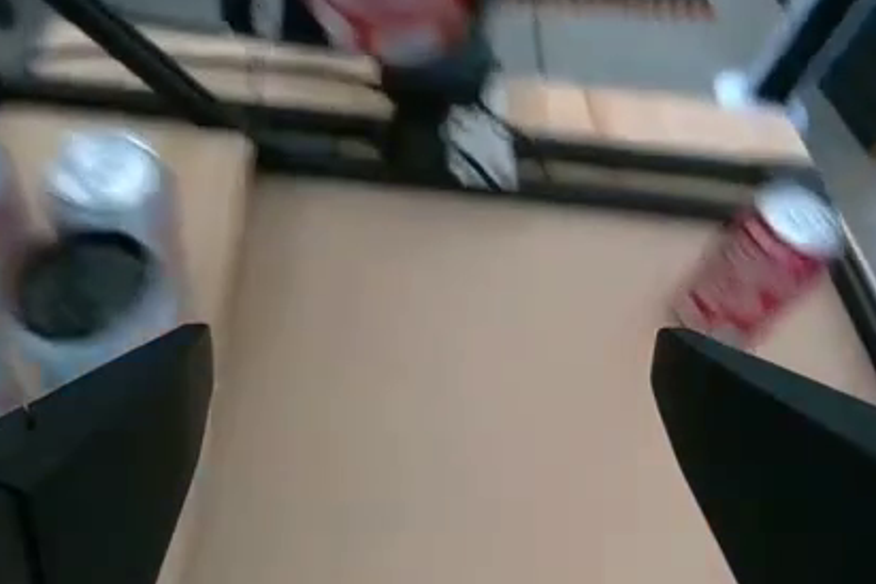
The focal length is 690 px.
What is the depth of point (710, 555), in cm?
41.1
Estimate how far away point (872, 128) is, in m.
2.022
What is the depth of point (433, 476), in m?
0.423
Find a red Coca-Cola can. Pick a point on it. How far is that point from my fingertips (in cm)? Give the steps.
Where the fingertips would meet: pixel (437, 360), depth ≈ 10.9 cm
Red Coca-Cola can: pixel (774, 254), depth ≈ 44.3 cm
Forward = object depth - fingertip depth = 44.3 - 10.9 = 33.4 cm
Right of the fingertips ≈ 25.2 cm
Down from the fingertips ≈ -1.1 cm
Straight-line distance = sqrt(forward^2 + right^2 + down^2) = sqrt(33.4^2 + 25.2^2 + (-1.1)^2) = 41.9 cm
